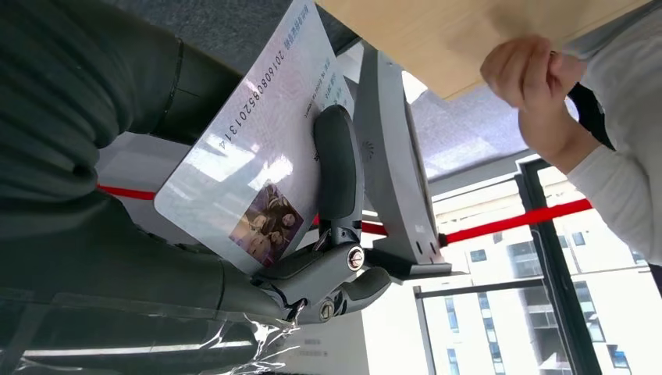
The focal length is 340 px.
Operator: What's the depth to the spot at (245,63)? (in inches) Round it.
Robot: 62 inches
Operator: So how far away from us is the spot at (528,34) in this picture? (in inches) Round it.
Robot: 18 inches
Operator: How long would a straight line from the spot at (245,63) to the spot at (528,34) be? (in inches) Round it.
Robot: 54 inches
